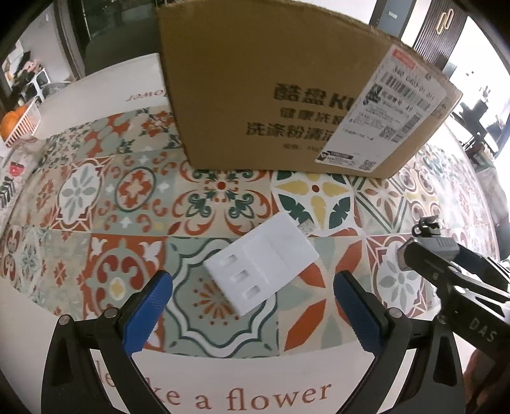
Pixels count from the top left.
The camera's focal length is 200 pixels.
(1) What is the true 3D distance from the white plastic adapter at (263, 260) to the brown cardboard box at (241, 63)?
A: 6.3 centimeters
B: 13.0 centimeters
Solution: B: 13.0 centimeters
(2) Grasp planning: width of the white plastic adapter at (263, 260)?
A: 4.8 centimeters
B: 2.9 centimeters
C: 7.9 centimeters
Solution: A: 4.8 centimeters
(3) Find the depth of the white plastic adapter at (263, 260).
A: 14.0 centimeters
B: 20.7 centimeters
Solution: A: 14.0 centimeters
(4) Could you tell me how long the white plastic adapter at (263, 260) is in the real world?
A: 3.7 centimeters
B: 7.5 centimeters
Solution: B: 7.5 centimeters
(5) Work out how far the brown cardboard box at (241, 63) is from the camera's viewpoint.
A: 18.4 centimeters
B: 8.3 centimeters
Solution: B: 8.3 centimeters
